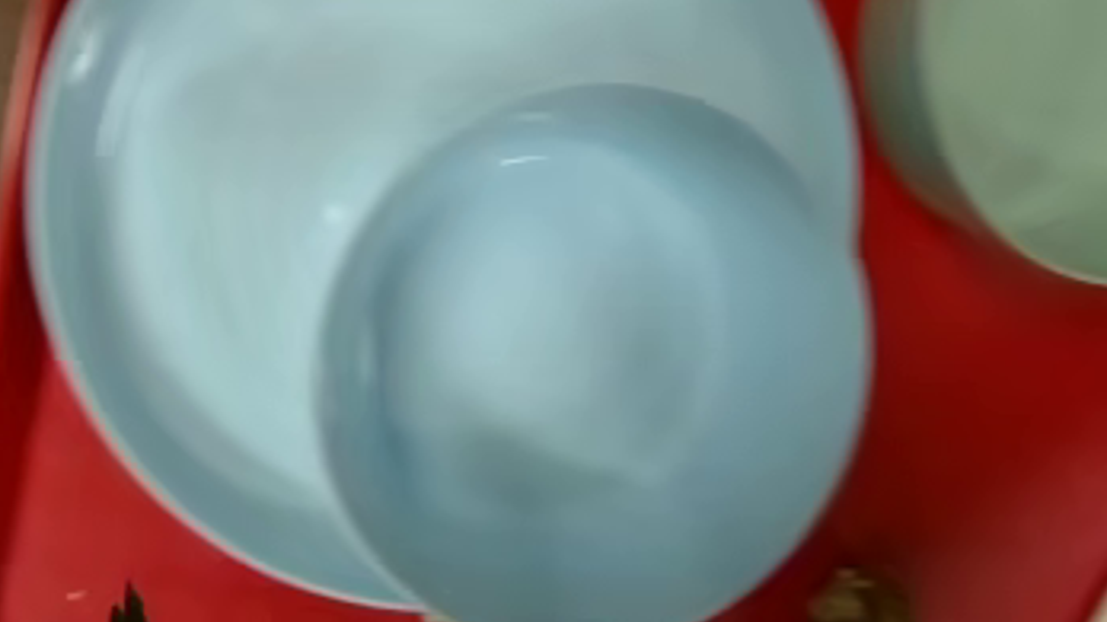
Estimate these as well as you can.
In the real world, how wide is the light blue bowl at (598, 352), in cm? Leave out the unit.
Answer:
11.9
